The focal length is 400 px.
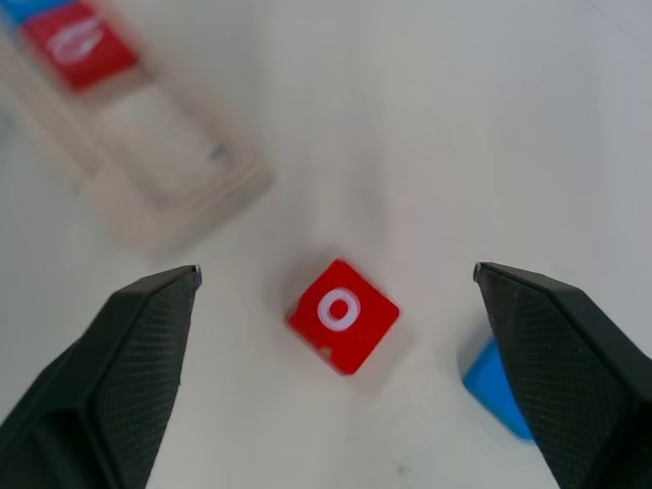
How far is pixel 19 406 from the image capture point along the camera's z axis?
57 mm

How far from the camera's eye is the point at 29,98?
0.160 meters

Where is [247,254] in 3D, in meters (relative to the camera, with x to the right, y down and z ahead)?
(-0.029, 0.004, 0.159)

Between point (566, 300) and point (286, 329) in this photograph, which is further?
point (286, 329)

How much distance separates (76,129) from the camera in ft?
0.530

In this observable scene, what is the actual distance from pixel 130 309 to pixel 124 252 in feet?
0.284

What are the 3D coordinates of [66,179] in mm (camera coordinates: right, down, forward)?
(-98, -25, 154)

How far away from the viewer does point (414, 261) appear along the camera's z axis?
0.555 feet

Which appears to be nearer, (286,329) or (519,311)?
(519,311)

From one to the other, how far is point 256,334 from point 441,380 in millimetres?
73

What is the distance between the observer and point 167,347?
0.269ft

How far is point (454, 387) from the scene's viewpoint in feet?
0.510

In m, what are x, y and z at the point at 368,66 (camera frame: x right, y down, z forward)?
(0.023, -0.087, 0.197)

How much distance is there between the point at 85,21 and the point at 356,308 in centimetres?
16.8

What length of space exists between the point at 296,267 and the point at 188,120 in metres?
0.080

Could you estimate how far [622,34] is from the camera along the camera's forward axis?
0.232 metres

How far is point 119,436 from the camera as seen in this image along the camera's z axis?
0.062 metres

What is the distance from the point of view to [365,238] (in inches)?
6.67

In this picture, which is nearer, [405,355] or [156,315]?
[156,315]

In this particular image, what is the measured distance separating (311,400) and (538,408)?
0.087 metres

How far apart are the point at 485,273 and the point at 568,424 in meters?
0.042
